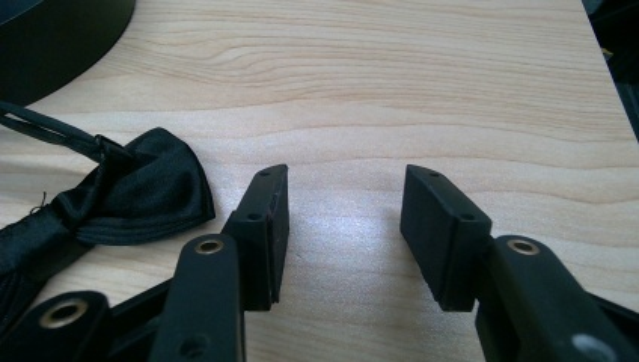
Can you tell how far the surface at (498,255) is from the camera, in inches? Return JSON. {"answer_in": 2.5}
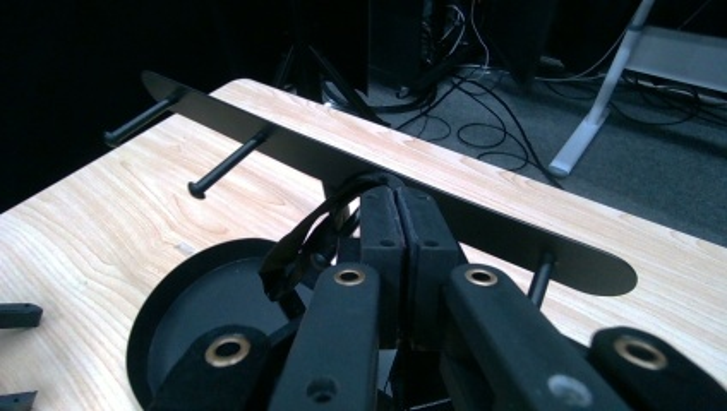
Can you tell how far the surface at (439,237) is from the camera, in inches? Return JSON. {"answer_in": 3.2}
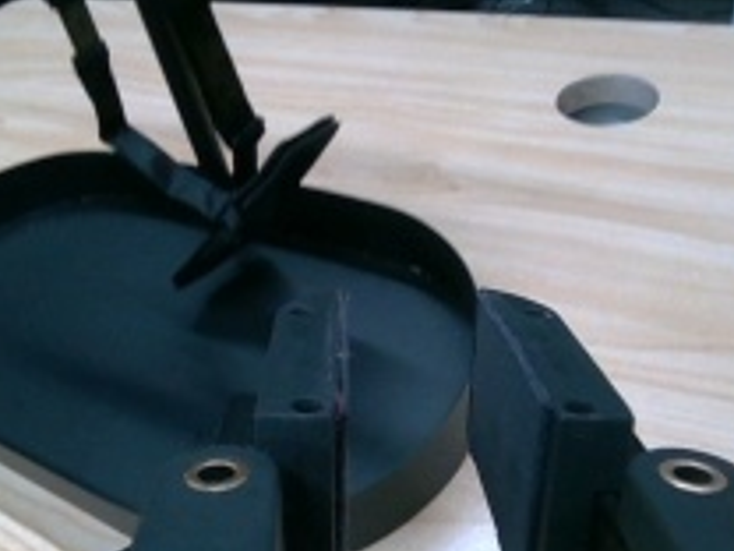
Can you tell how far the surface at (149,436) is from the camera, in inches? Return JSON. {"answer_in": 11.1}
